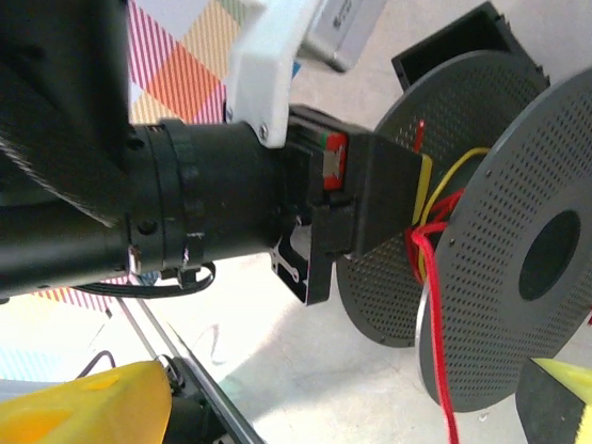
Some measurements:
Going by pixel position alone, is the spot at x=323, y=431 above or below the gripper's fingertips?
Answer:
below
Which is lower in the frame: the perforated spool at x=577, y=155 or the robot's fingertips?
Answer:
the robot's fingertips
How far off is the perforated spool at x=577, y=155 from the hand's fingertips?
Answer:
16.1 centimeters
